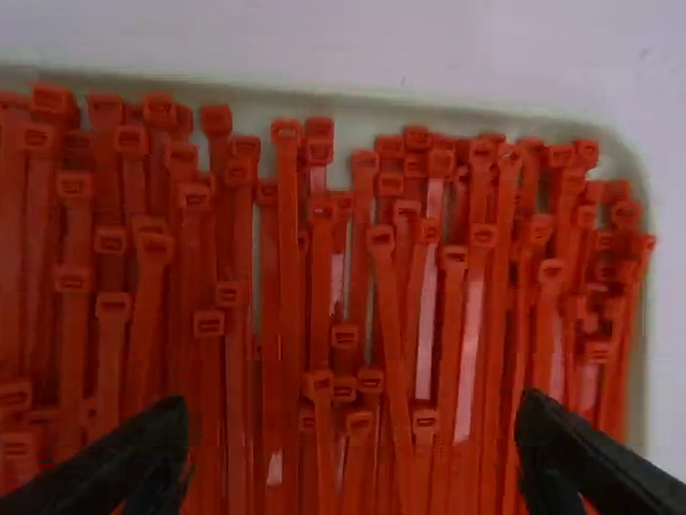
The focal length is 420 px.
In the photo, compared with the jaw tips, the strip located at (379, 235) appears higher.
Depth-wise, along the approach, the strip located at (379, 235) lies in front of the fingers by 5.9 cm.
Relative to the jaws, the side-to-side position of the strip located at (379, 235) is 0.9 cm to the right.
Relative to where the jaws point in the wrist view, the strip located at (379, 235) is 1.9 cm up.
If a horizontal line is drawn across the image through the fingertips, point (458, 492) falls below it.
